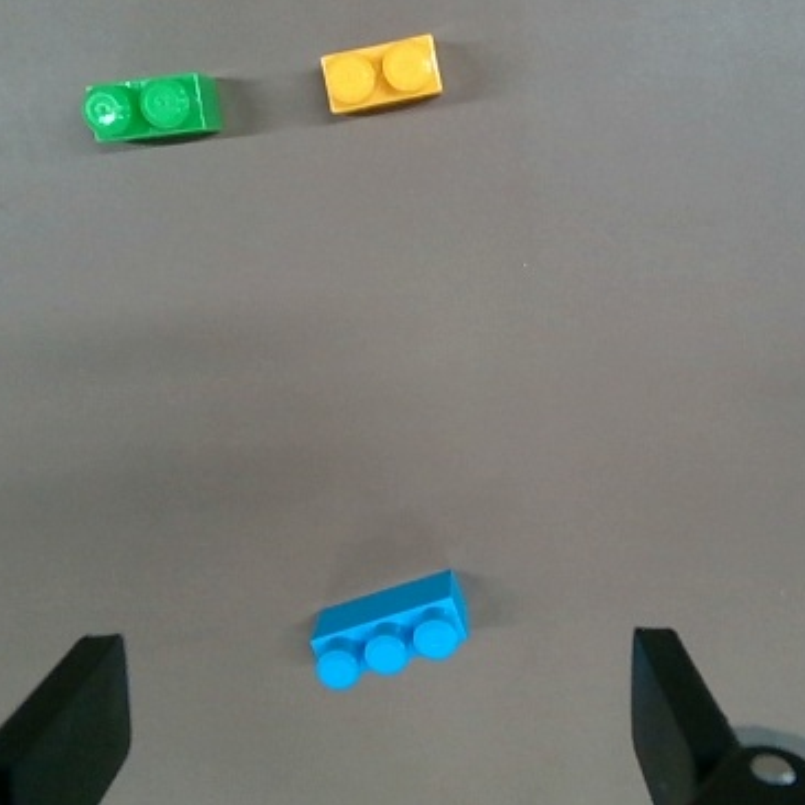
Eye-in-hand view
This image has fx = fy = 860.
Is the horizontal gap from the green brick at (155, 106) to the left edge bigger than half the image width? no
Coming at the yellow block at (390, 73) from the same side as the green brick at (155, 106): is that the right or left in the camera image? left
